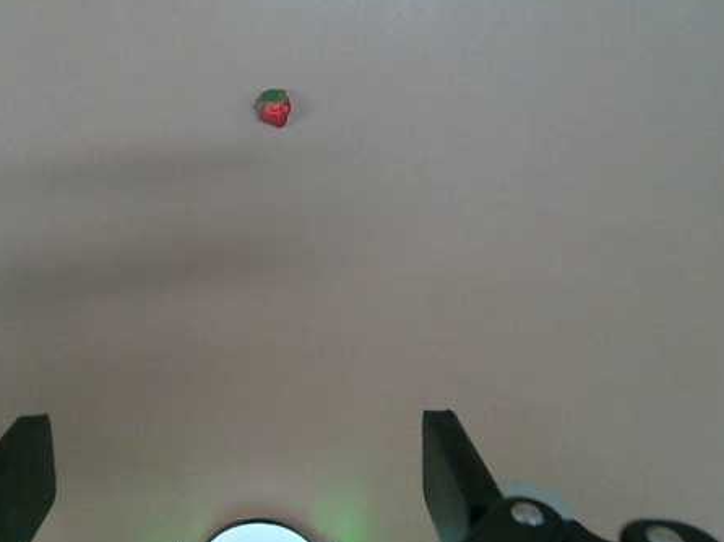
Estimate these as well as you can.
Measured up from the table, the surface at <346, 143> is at 0.0 centimeters.
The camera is 61.3 centimeters above the table.
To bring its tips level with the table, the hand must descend 46.8 centimeters.
